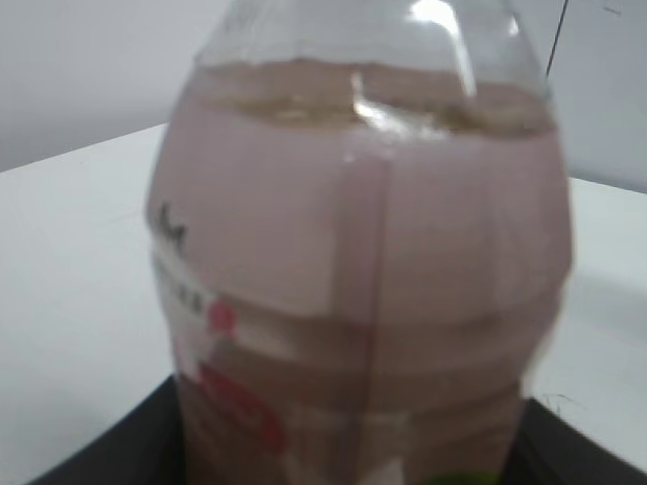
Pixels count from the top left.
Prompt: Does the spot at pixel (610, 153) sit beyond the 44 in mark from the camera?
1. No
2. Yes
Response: 1

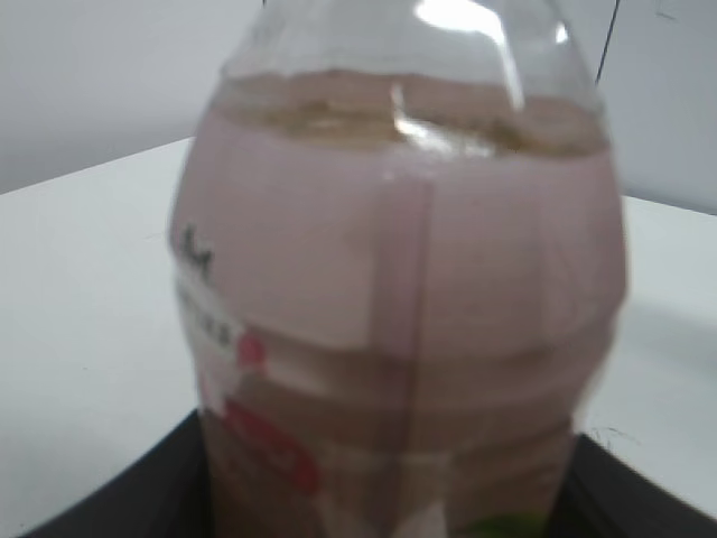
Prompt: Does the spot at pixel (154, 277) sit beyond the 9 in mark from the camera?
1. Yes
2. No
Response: 1

